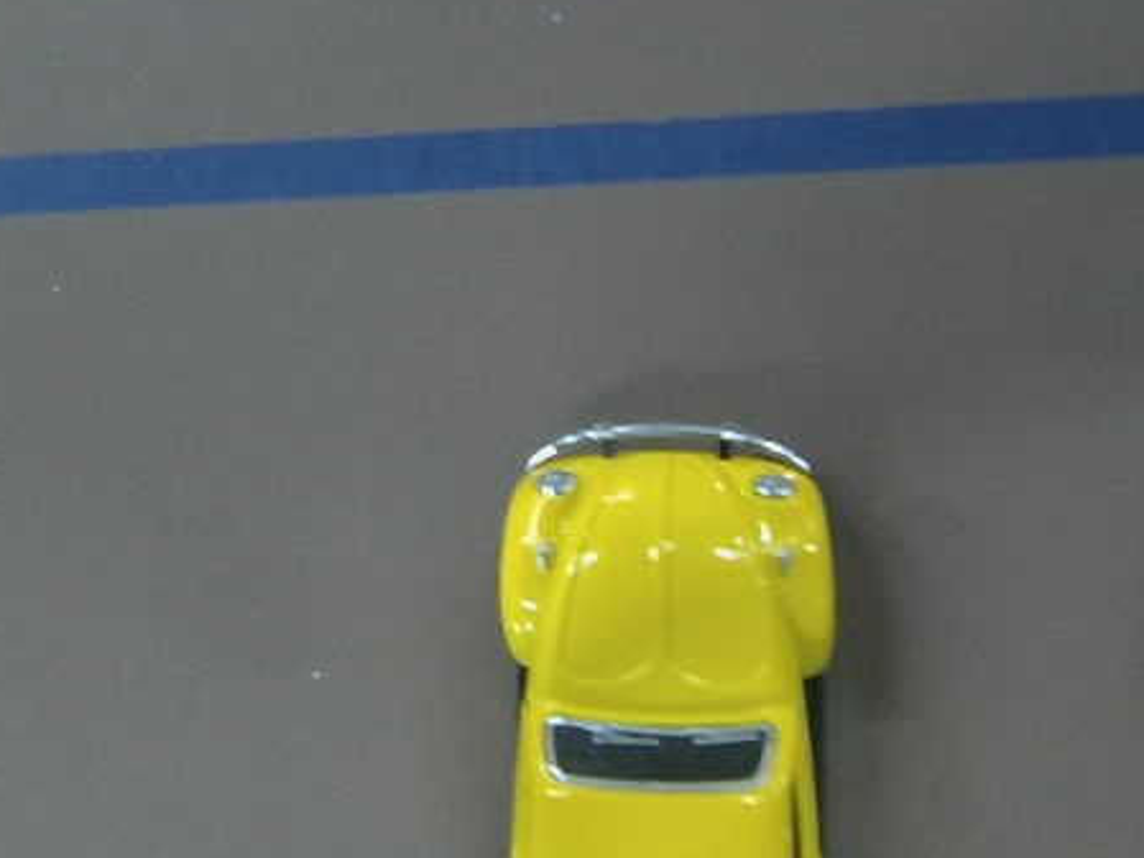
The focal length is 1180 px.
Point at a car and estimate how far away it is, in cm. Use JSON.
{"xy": [665, 560], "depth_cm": 16.4}
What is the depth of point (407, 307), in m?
0.194
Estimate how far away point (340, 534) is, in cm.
19.2
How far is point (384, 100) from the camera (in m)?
0.197
